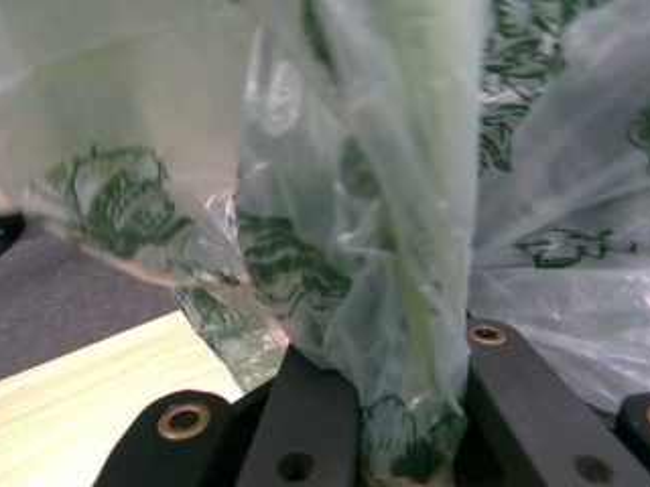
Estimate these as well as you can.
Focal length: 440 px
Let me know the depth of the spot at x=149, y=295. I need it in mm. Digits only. 1319
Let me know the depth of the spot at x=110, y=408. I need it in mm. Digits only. 416
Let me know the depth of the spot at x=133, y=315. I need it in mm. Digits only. 1269
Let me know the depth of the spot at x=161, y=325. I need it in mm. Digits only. 482
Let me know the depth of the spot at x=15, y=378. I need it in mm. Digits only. 442
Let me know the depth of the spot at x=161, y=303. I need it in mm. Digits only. 1298
